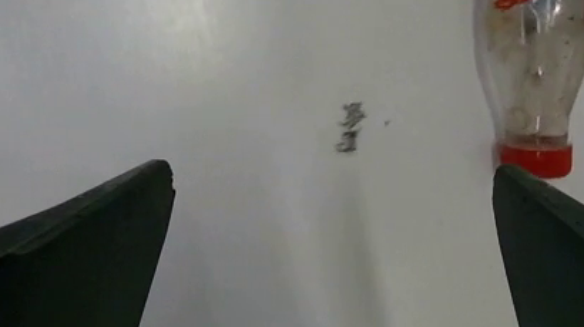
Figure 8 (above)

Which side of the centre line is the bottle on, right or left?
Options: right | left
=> right
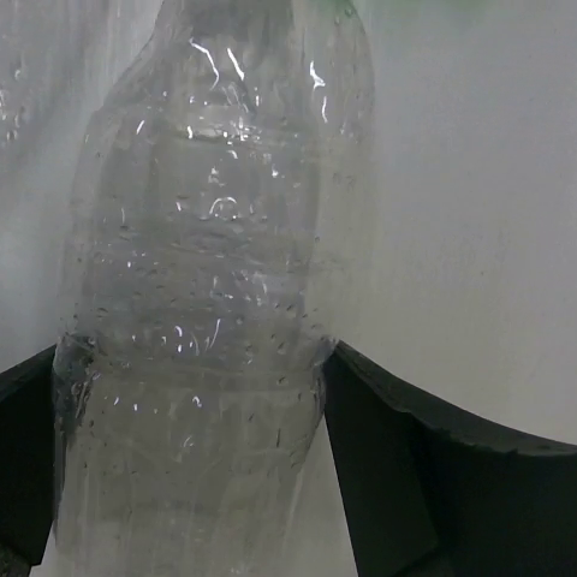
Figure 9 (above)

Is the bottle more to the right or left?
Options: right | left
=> left
